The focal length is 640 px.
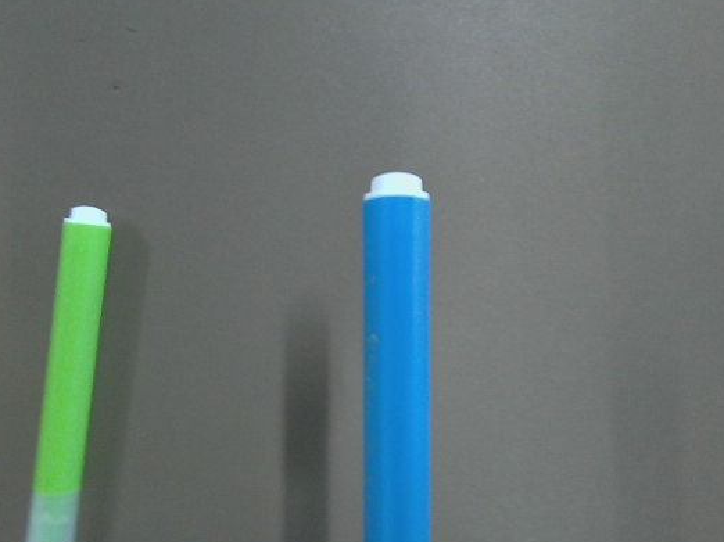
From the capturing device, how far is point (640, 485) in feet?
0.749

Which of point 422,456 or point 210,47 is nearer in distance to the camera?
point 422,456

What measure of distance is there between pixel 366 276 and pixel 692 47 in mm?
169

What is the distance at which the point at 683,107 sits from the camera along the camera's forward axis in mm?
233

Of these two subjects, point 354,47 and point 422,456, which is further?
point 354,47

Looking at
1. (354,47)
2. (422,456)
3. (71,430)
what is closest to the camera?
(422,456)

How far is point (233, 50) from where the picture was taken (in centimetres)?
21.9

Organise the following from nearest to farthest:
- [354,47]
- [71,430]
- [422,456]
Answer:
[422,456]
[71,430]
[354,47]

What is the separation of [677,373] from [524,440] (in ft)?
0.196

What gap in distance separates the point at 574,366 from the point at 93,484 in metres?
0.170

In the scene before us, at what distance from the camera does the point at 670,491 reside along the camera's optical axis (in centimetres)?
22.9

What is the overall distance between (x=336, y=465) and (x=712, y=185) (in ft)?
0.547

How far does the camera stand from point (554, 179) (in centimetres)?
22.9

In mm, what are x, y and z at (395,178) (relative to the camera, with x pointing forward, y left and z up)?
(146, -8, 21)

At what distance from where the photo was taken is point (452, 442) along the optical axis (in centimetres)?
22.3

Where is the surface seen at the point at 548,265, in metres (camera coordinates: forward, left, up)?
(0.228, -0.066, 0.002)

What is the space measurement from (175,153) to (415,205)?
109 mm

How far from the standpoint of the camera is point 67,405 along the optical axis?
202 millimetres

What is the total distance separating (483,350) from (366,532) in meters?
0.098

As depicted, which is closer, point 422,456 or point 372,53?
point 422,456

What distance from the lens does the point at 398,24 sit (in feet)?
0.739

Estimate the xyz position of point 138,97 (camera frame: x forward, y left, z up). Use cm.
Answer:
(21.5, 7.6, 5.9)

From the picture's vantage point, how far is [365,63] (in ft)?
0.734
